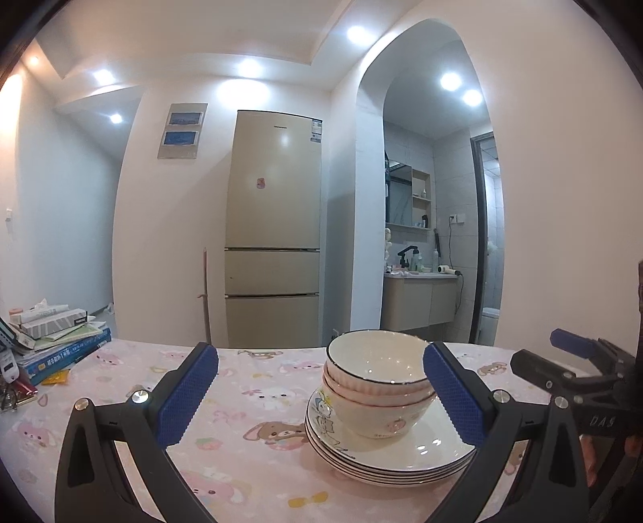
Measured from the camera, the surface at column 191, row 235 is 5.1 ft away.
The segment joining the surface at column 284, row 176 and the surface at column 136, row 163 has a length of 4.0 ft.
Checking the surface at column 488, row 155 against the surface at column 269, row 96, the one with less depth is the surface at column 269, row 96.
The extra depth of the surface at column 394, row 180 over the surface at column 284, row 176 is 2.7 ft.
